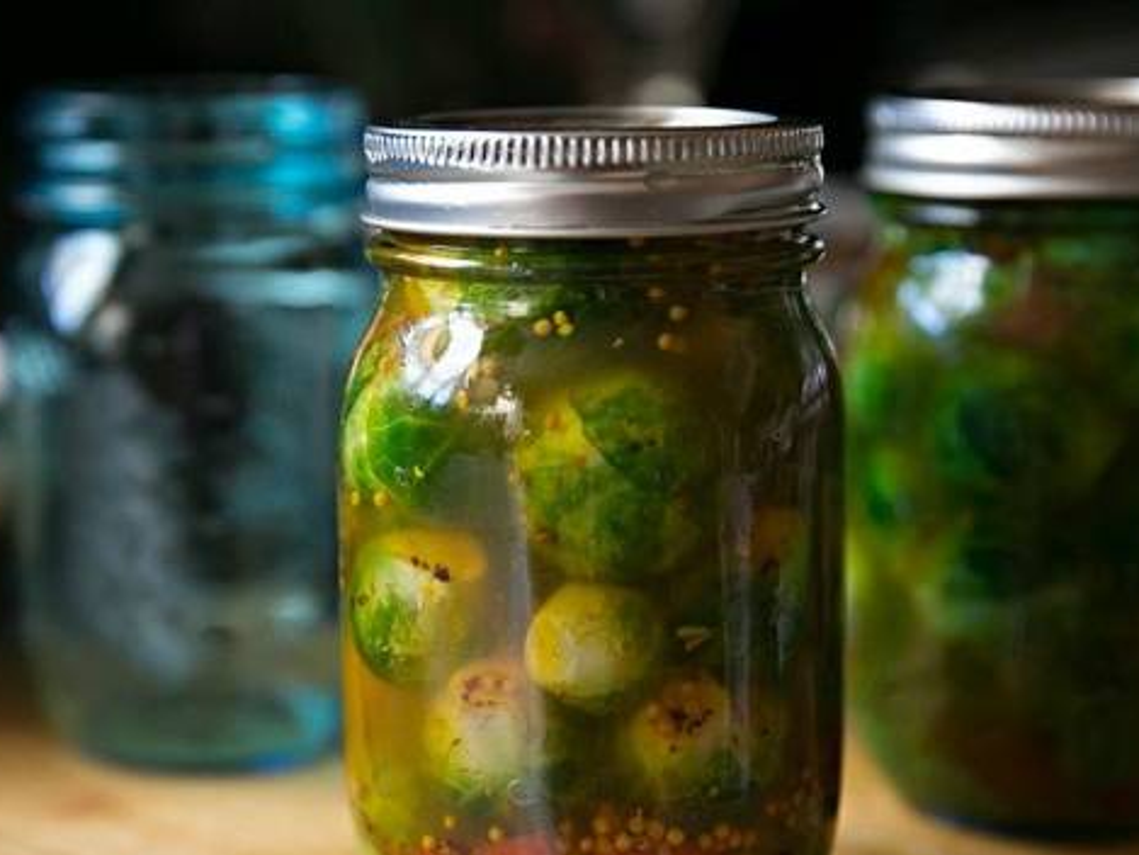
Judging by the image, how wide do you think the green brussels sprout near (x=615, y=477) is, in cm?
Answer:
roughly 3.2 centimeters
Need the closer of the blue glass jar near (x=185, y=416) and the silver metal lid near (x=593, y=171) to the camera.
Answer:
The silver metal lid sits closer.
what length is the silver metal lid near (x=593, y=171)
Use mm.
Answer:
Roughly 69 millimeters.
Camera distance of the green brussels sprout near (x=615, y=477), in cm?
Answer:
It's roughly 52.4 centimeters from the lens.
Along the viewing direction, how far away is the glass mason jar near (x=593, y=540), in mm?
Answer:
Roughly 526 millimeters from the viewpoint.
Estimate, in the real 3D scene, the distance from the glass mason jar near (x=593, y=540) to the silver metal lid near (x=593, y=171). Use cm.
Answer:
Somewhere around 5.6 centimeters.
